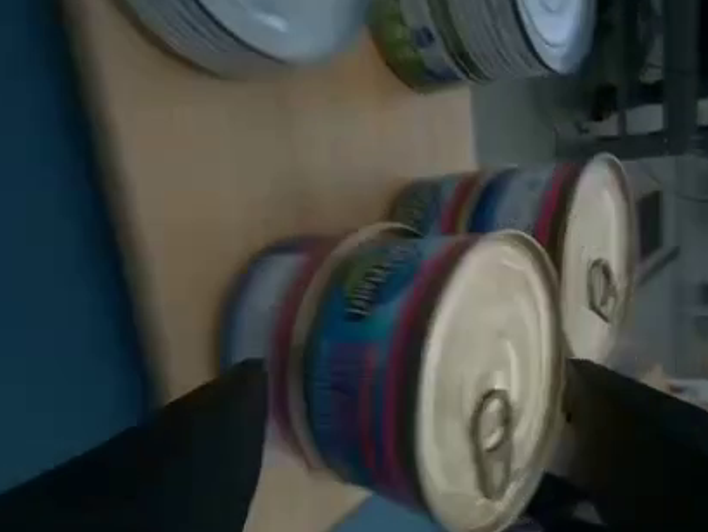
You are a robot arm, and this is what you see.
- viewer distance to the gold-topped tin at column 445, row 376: 135 mm
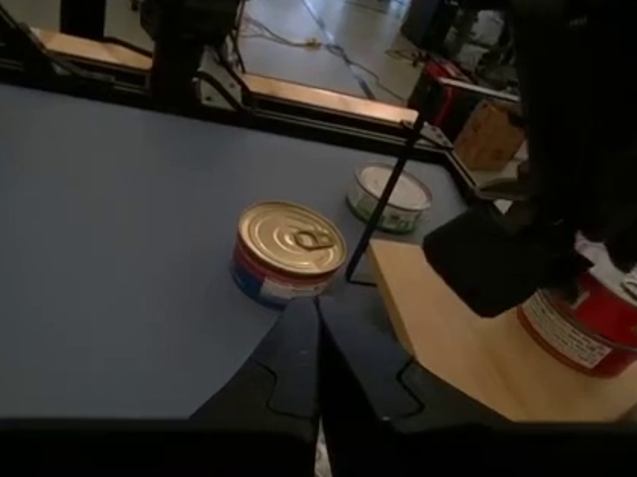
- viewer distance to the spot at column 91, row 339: 298 mm
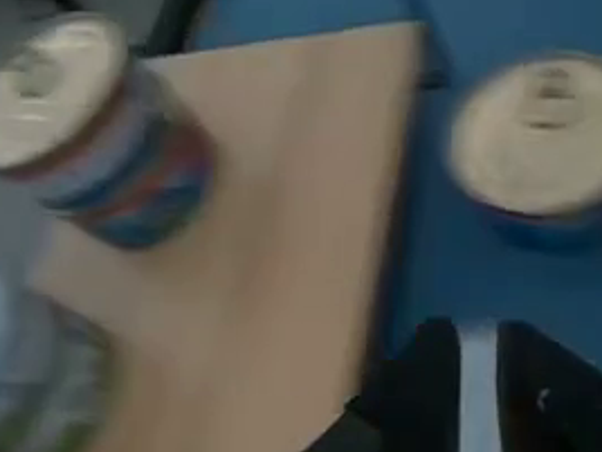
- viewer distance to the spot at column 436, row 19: 430 mm
